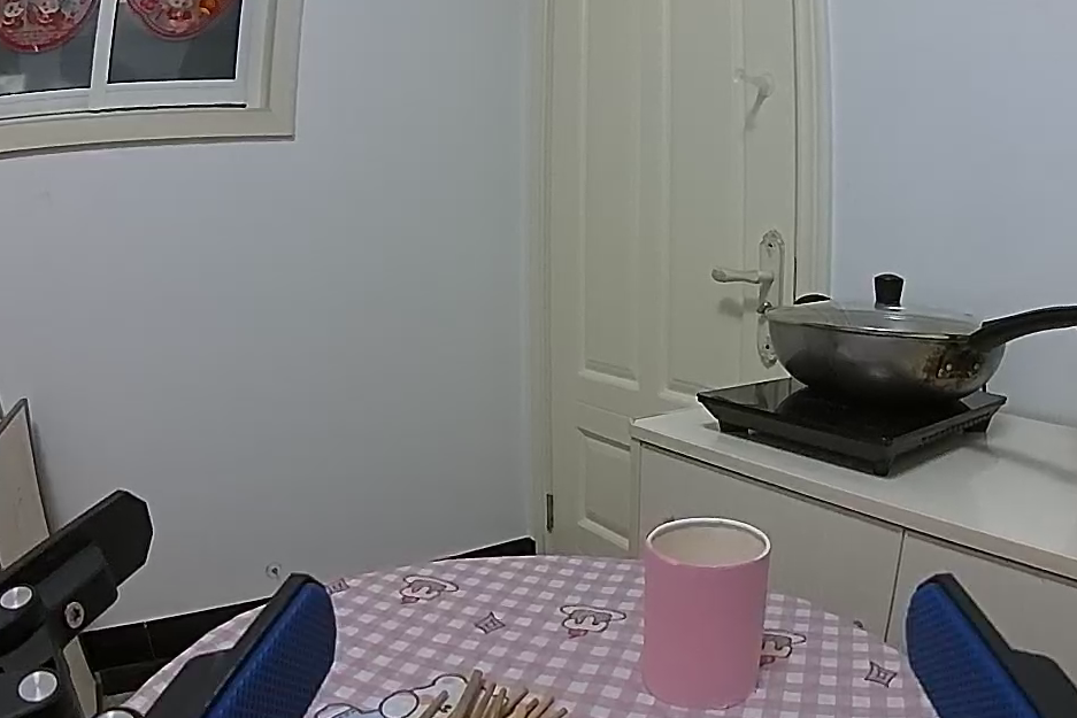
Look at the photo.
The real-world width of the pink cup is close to 7.6 centimeters.
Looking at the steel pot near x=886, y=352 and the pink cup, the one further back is the steel pot.
